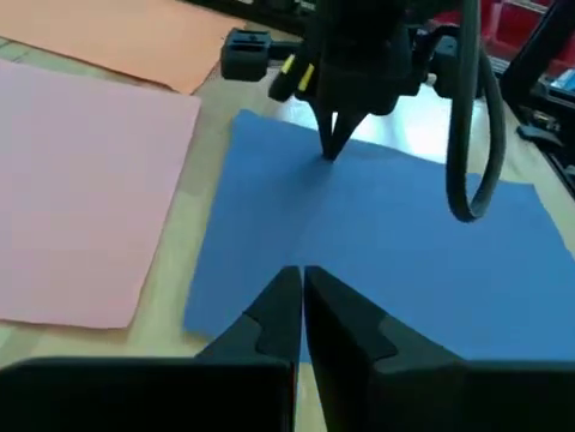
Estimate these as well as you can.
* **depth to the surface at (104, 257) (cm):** 23
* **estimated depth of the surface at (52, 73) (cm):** 36
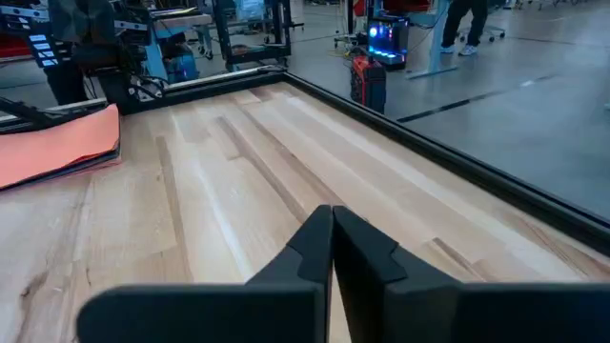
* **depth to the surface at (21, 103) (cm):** 56
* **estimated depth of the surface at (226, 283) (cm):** 25
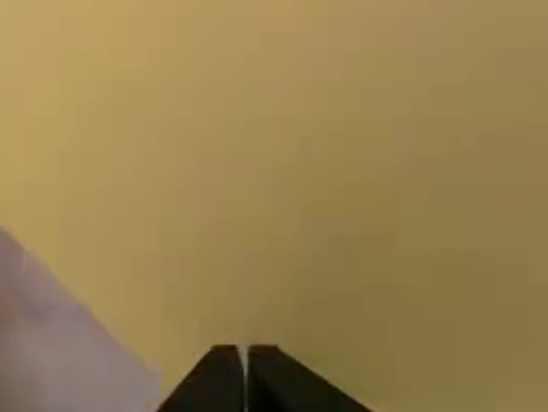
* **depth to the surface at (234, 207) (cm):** 12
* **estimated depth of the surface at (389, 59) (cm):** 11
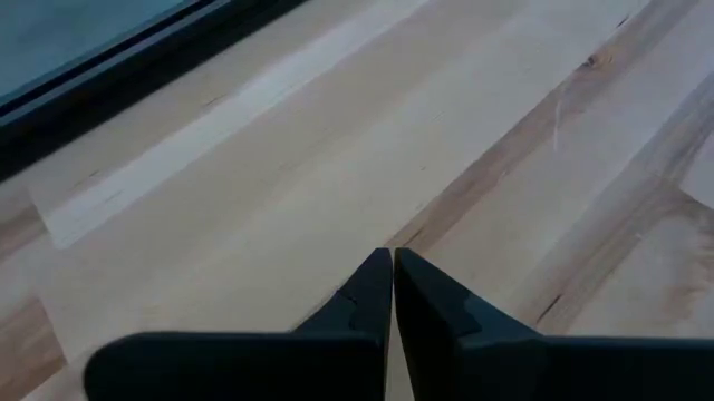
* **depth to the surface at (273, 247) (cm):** 15
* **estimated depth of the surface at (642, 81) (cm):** 18
